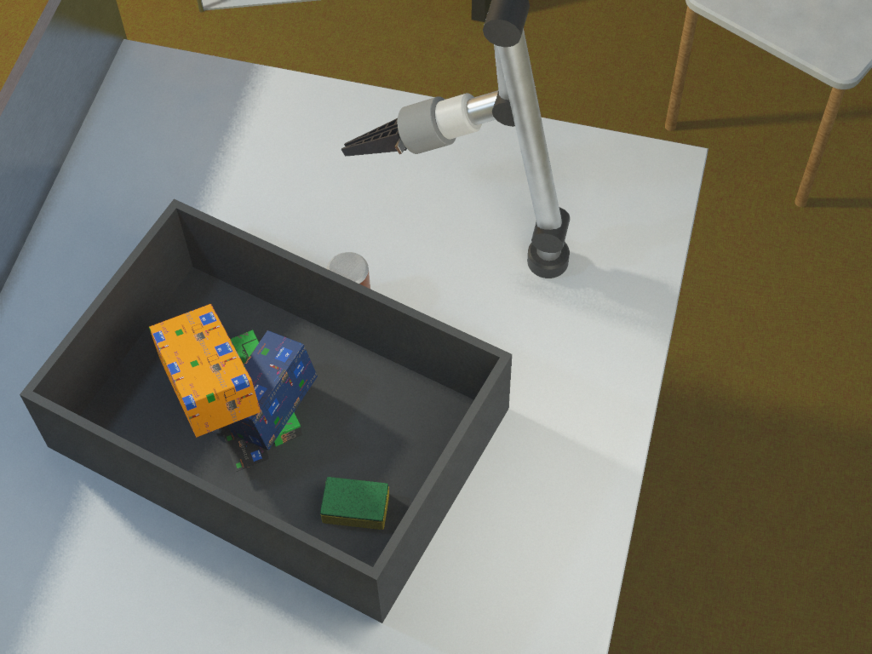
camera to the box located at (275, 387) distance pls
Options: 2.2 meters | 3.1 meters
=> 2.2 meters
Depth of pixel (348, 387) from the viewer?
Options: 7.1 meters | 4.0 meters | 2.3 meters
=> 2.3 meters
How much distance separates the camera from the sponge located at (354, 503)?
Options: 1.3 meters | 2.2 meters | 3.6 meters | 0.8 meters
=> 2.2 meters
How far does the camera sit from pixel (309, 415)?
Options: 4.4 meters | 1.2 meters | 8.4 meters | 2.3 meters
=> 2.3 meters
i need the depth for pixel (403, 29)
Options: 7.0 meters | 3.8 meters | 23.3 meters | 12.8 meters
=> 3.8 meters
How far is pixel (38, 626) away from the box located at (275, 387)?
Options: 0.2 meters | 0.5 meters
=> 0.5 meters
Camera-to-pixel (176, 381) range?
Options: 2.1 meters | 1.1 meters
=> 2.1 meters
